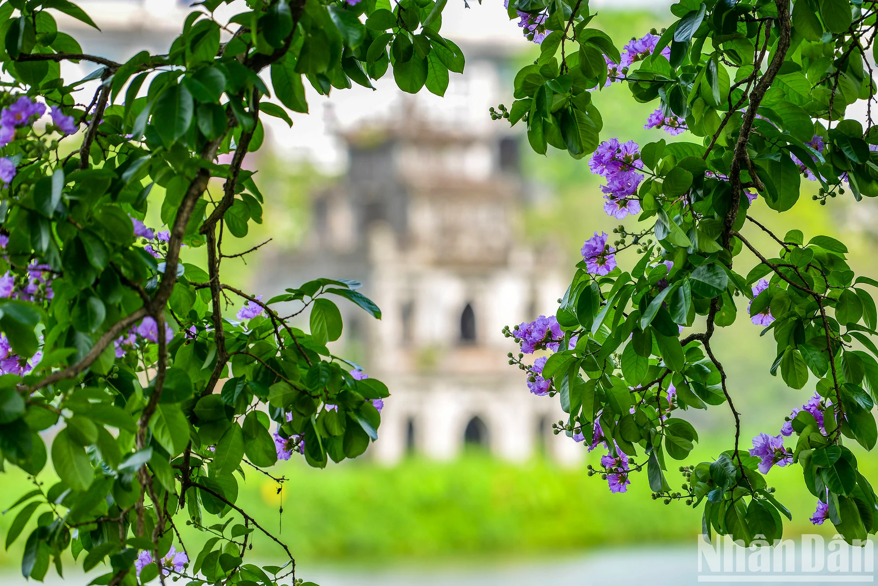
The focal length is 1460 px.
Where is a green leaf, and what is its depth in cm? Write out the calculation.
Location: (173, 113)
Endpoints: (165, 145), (180, 85)
Size in pixels = √((180 - 165)² + (145 - 85)²) = 62 px
Physical size ≈ 6.0 cm
Distance from the camera = focal length · physical size / size in pixels = 1460 · 6.0 / 62 = 141.3 cm
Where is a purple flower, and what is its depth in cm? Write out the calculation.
Location: (614, 158)
Endpoints: (588, 163), (639, 152)
Size in pixels = √((639 - 588)² + (163 - 152)²) = 52 px
Physical size ≈ 6.0 cm
Distance from the camera = focal length · physical size / size in pixels = 1460 · 6.0 / 52 = 168.5 cm
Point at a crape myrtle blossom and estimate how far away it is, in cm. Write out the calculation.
Location: (618, 175)
Endpoints: (613, 138), (624, 217)
Size in pixels = √((624 - 613)² + (217 - 138)²) = 80 px
Physical size ≈ 9.2 cm
Distance from the camera = focal length · physical size / size in pixels = 1460 · 9.2 / 80 = 167.9 cm
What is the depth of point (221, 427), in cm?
163.2
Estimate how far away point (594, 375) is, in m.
1.67
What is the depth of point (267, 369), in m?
1.66
